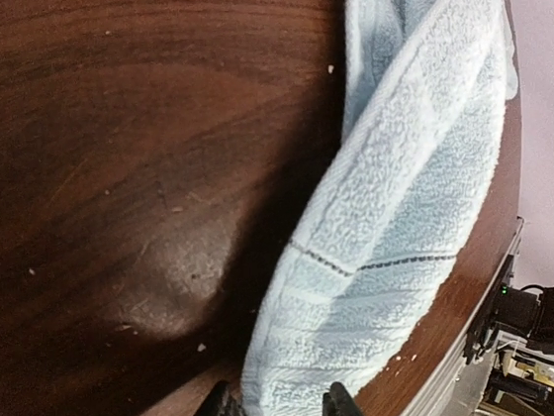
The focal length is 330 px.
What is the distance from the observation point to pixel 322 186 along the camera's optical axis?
0.330ft

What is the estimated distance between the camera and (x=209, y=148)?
0.301ft

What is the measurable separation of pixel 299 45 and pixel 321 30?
0.047ft

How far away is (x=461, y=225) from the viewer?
0.130 meters

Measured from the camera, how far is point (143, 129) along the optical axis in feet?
0.257

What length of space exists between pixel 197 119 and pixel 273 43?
3.8 cm

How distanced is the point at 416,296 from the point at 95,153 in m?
0.122

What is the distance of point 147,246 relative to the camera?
0.084 m

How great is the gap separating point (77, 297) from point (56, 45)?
6.2cm

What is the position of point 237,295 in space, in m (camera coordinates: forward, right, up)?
(0.106, -0.013, -0.029)

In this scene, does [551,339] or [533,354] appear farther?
[533,354]

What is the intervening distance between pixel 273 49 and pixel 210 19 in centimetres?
2.4

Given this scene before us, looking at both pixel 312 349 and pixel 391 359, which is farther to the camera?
pixel 391 359

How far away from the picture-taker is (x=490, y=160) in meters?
0.133

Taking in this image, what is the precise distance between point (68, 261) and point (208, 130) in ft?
0.168

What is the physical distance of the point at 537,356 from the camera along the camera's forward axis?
51.8 cm

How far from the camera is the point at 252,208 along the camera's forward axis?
10.5 cm

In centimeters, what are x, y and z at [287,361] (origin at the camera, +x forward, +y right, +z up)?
(10.5, 0.4, -5.2)

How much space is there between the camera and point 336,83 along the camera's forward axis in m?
0.122

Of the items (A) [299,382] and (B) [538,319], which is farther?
(B) [538,319]

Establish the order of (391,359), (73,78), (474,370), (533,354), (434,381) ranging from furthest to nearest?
(533,354) → (474,370) → (434,381) → (391,359) → (73,78)

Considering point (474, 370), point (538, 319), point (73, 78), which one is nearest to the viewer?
point (73, 78)

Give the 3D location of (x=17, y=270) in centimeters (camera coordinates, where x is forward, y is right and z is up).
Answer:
(6.1, -6.1, -1.4)
